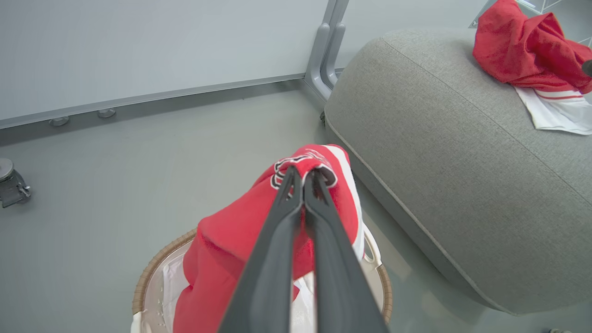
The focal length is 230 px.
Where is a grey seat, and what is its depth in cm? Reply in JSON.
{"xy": [444, 152], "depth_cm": 35.9}
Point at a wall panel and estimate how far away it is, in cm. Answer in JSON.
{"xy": [139, 42], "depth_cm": 42.5}
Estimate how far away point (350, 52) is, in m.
0.797
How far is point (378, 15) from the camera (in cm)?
73.2
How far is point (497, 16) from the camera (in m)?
0.347
